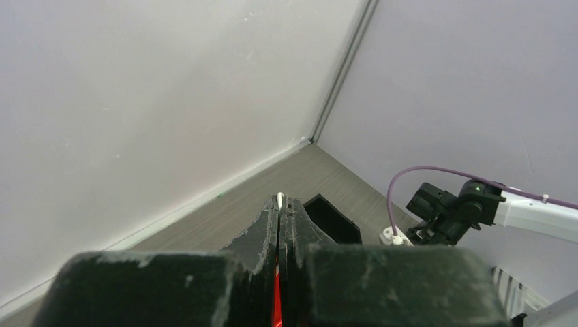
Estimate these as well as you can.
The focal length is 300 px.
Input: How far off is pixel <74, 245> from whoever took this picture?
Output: about 56.2 cm
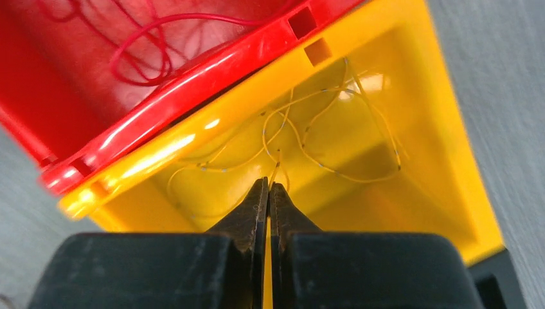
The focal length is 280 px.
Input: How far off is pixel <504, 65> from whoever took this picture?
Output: about 17.1 cm
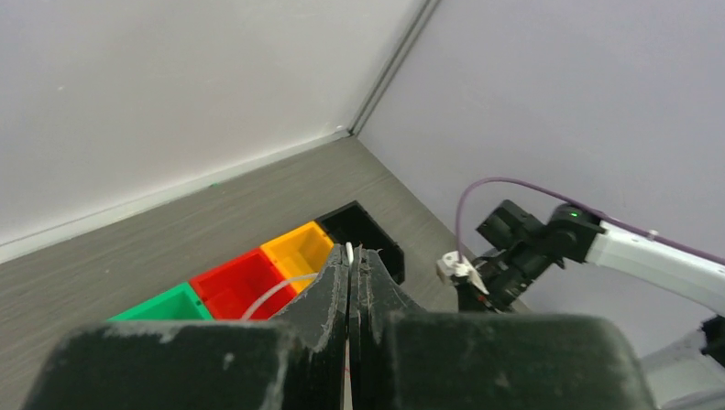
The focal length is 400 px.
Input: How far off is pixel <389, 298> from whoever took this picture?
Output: about 9.3 cm
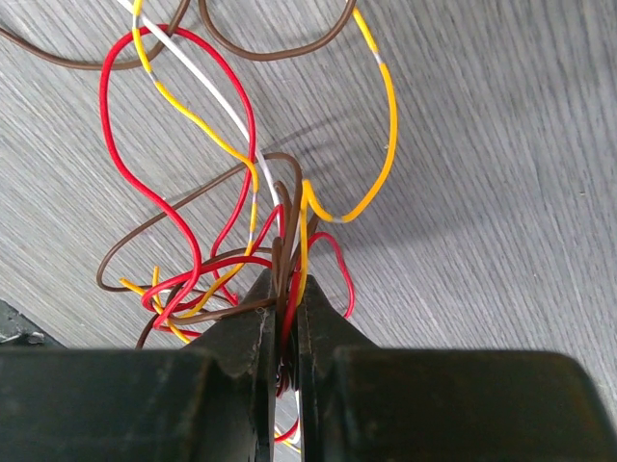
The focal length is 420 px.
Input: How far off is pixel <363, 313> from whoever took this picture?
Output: about 18.1 cm
